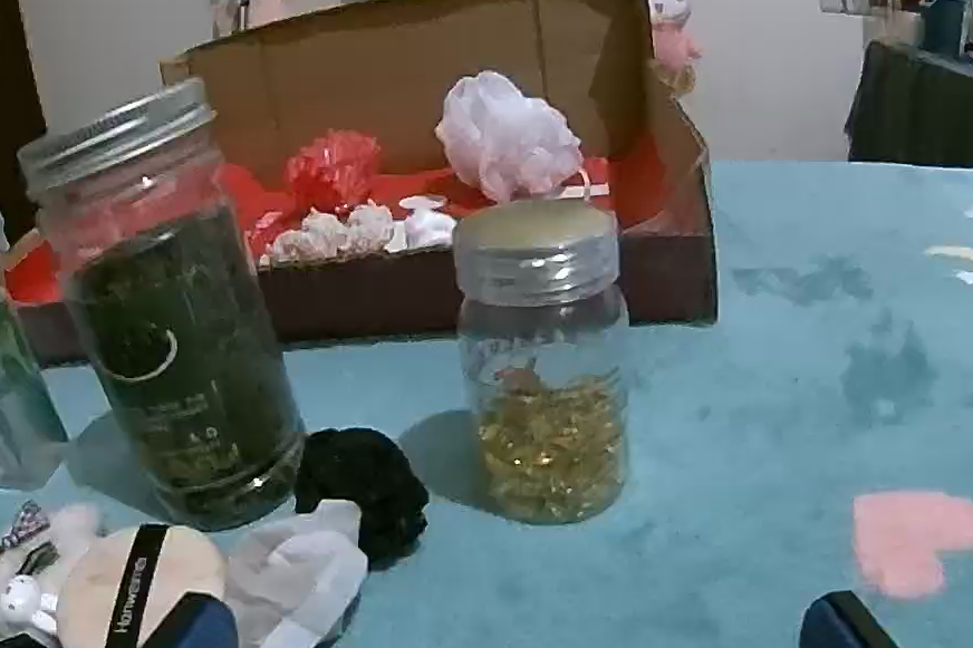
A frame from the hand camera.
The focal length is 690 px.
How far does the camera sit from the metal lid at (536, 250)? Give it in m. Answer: Depth: 0.148 meters.
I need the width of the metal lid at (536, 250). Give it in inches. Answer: Approximately 1.5 inches.
